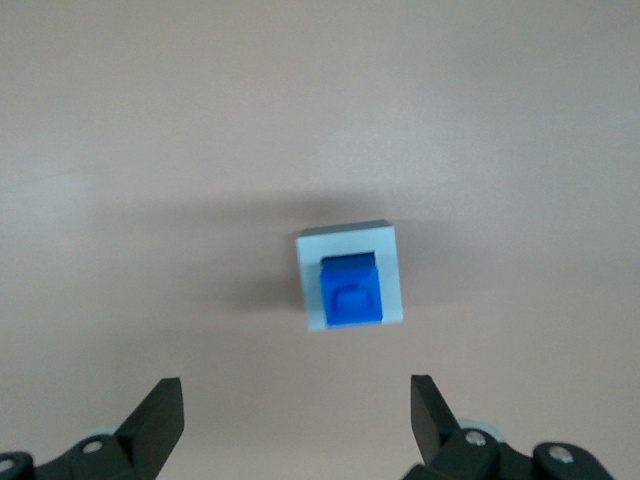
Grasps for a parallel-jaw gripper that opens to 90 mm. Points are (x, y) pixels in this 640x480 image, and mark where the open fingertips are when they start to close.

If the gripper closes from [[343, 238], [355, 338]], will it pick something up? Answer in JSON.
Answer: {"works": true}

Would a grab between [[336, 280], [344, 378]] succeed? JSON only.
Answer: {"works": false, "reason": "finger_hits_object"}

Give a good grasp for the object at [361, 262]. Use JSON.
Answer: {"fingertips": [[309, 330], [405, 294]]}

